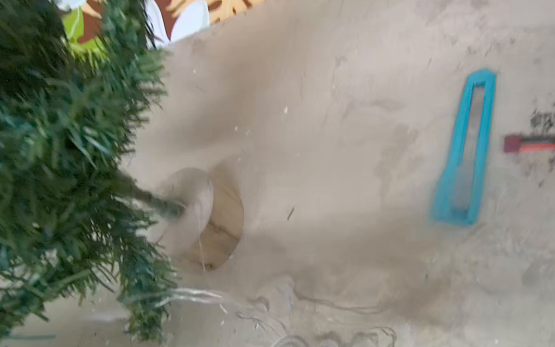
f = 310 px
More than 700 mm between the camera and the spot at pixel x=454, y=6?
nope
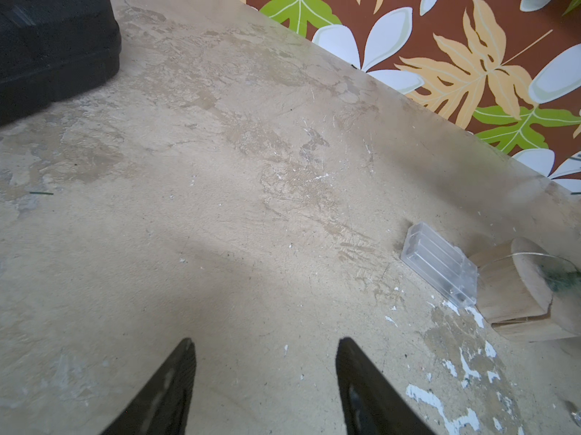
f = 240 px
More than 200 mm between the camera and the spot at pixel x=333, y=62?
yep
